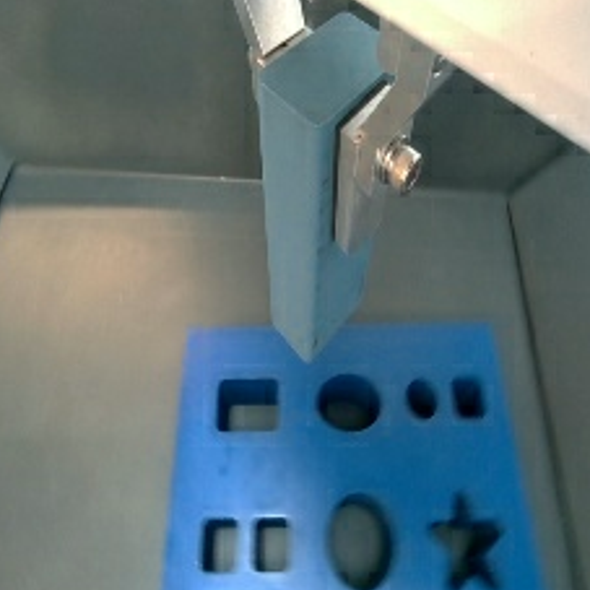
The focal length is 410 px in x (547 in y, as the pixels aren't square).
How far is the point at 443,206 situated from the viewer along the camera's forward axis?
0.402 meters

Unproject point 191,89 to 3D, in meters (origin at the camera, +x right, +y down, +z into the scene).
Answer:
(-0.095, -0.142, 0.368)

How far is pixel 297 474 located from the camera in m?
0.267

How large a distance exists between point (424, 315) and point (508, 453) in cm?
11.5

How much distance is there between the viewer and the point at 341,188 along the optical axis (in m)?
0.126

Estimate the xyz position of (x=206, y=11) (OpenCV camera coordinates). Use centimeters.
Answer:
(-7.2, -17.4, 32.6)

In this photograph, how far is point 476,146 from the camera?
374 mm

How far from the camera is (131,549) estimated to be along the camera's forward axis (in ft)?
0.979

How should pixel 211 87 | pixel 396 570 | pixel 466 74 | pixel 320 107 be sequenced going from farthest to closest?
pixel 211 87
pixel 466 74
pixel 396 570
pixel 320 107

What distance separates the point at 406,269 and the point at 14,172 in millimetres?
415

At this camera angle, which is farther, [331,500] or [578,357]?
[578,357]

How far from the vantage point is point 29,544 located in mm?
301

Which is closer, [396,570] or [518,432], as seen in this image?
[396,570]

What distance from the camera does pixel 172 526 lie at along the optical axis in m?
0.258

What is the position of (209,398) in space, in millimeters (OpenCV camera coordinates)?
(-60, 55, 287)

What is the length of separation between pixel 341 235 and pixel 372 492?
170mm

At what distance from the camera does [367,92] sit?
11.5cm

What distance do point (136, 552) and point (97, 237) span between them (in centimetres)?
22.2

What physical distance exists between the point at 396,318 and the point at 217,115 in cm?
21.9

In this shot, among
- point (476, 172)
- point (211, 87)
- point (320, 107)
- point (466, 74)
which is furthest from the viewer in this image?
point (476, 172)

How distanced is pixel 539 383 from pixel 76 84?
457 millimetres

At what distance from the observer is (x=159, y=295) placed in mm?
372

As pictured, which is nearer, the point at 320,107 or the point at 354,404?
the point at 320,107
